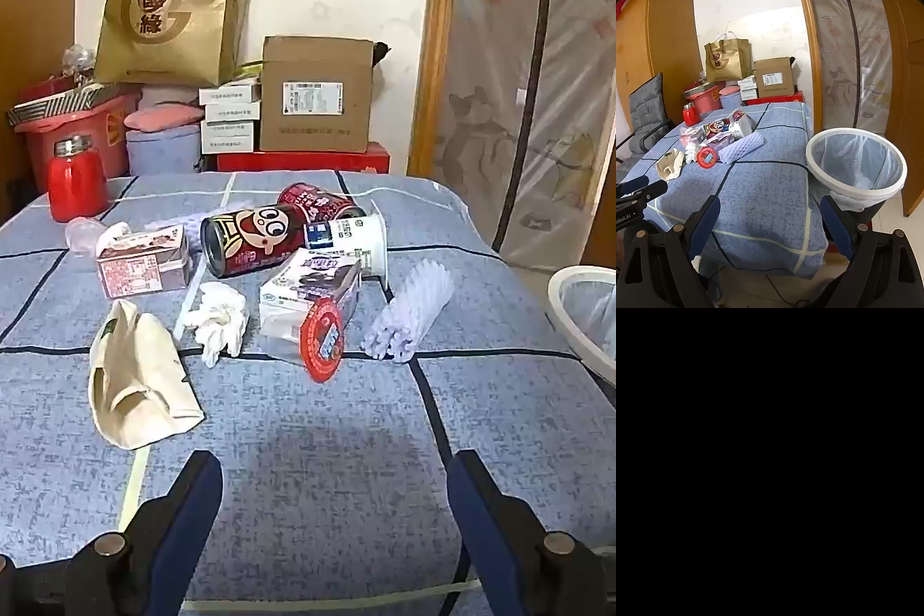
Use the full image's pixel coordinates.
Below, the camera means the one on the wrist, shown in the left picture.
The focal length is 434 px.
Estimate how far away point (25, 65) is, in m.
0.636
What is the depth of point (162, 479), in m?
0.191
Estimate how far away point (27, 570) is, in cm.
6.4
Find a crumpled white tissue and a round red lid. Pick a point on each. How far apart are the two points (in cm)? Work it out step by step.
Crumpled white tissue: pixel (218, 320), depth ≈ 25.6 cm
Round red lid: pixel (320, 341), depth ≈ 24.8 cm
Offset in the image plane ≈ 6.4 cm
Depth offset = 25.6 - 24.8 = 0.8 cm
Total distance = √(offset in the image plane² + depth offset²) = √(6.4² + 0.8²) = 6.4 cm
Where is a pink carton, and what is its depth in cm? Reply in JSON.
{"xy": [141, 271], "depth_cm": 31.2}
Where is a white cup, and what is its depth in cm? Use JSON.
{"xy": [353, 239], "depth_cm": 32.8}
